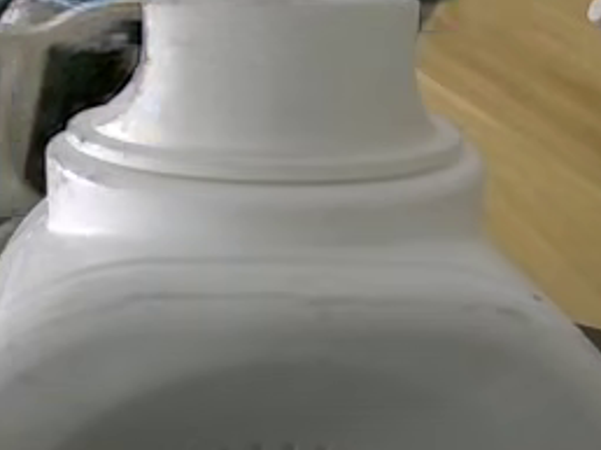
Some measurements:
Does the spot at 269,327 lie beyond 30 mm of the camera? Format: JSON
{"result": true}
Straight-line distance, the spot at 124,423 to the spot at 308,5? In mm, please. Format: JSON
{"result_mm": 33}
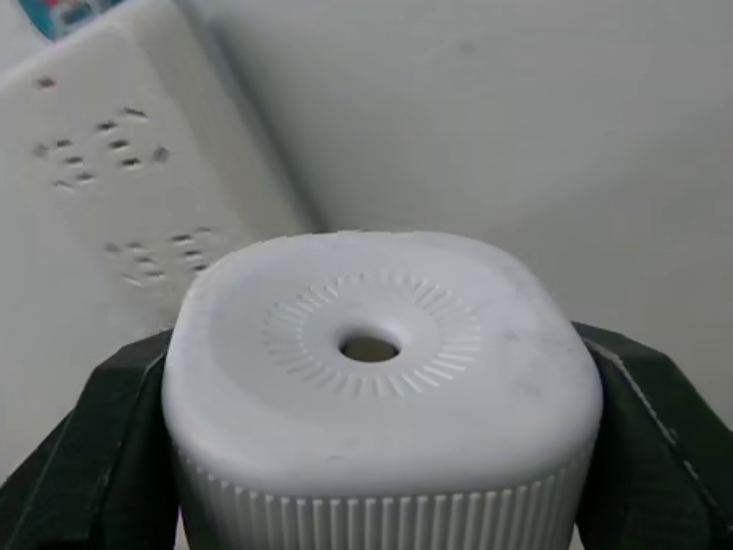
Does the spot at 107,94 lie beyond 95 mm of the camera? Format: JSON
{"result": true}
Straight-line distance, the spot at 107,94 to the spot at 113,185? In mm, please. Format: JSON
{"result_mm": 29}
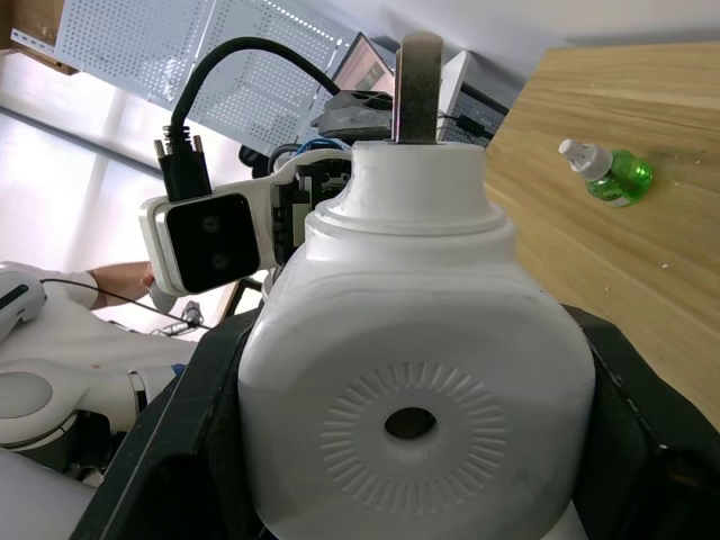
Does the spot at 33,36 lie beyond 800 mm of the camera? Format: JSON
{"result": true}
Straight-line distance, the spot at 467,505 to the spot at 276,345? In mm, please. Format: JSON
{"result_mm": 43}
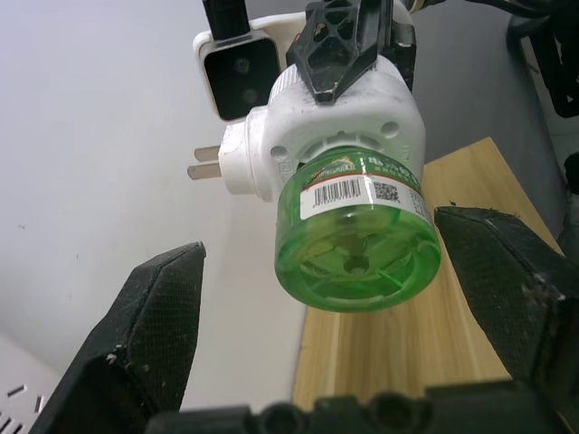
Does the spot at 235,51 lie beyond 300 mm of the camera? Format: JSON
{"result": false}
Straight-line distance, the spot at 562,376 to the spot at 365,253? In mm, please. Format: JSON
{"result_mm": 49}
